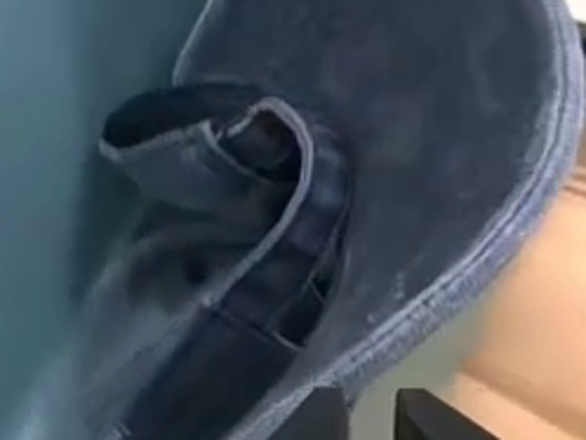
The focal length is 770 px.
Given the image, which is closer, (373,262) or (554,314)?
(373,262)

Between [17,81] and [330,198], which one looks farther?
[17,81]

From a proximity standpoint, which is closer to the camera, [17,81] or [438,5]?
[438,5]

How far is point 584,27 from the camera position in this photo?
0.245m

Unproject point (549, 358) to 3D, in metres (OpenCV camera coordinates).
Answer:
(0.073, 0.039, 0.212)

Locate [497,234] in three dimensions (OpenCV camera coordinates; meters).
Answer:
(0.034, 0.002, 0.127)

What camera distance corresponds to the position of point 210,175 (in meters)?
0.234

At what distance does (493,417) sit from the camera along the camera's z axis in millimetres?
212

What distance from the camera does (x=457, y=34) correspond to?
0.170 m

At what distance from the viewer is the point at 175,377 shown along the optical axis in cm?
20.5

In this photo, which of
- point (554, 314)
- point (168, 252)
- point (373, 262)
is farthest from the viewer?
point (168, 252)

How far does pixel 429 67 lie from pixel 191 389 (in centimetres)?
10.3

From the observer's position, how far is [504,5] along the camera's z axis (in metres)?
0.158

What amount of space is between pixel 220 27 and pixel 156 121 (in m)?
0.037

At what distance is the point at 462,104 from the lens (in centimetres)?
16.6

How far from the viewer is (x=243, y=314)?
7.69 inches

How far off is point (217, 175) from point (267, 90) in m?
0.029

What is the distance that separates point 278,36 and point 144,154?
0.063 meters

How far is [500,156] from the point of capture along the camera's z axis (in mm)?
148

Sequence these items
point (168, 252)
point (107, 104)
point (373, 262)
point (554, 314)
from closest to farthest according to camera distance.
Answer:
point (373, 262) < point (554, 314) < point (168, 252) < point (107, 104)

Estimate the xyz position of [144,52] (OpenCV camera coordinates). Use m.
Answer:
(-0.054, -0.060, 0.284)

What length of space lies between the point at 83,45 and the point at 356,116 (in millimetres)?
127
